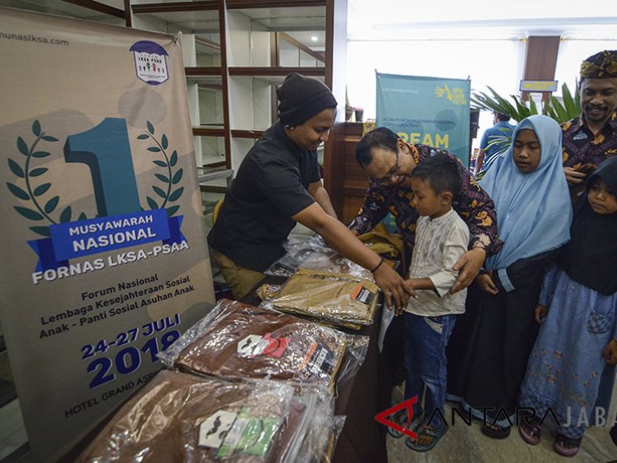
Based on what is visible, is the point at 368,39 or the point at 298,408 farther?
the point at 368,39

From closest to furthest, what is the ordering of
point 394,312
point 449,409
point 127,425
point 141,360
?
point 127,425
point 394,312
point 141,360
point 449,409

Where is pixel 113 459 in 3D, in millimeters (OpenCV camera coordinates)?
(-302, 354, 582)

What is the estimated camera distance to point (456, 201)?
4.66ft

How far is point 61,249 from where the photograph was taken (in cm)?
120

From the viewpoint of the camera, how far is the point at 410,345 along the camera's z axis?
1.54 meters

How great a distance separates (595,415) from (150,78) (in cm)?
230

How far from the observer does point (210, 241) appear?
5.31ft

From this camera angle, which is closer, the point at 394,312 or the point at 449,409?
the point at 394,312

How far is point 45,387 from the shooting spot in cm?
122

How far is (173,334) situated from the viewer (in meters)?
1.51

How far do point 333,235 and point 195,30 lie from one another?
97.4 inches

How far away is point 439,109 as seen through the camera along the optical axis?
2.91m

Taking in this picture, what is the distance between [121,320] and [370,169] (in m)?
1.07

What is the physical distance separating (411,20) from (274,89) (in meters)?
4.43

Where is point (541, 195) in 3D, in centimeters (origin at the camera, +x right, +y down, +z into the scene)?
(91, -14, 140)

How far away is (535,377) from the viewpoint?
154cm

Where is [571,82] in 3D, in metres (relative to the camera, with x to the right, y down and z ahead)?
(4.58, -2.60, 6.25)

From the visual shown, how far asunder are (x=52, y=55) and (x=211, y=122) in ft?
7.01

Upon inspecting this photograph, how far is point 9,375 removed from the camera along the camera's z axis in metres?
2.11

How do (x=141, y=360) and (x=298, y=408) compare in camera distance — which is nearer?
(x=298, y=408)

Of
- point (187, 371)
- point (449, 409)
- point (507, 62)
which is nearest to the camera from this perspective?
point (187, 371)

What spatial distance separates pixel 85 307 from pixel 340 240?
35.1 inches
